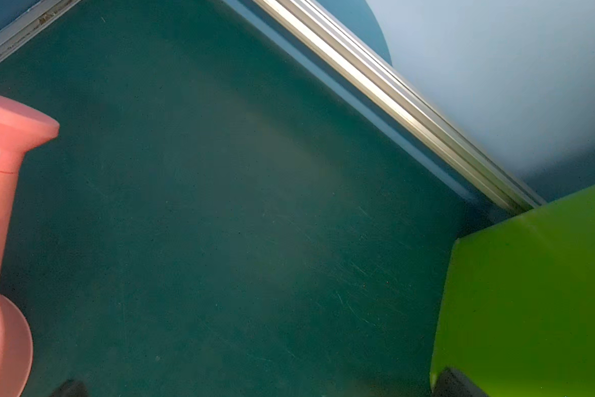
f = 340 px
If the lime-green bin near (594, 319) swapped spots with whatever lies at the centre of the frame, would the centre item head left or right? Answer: Right
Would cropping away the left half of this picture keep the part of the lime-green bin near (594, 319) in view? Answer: Yes
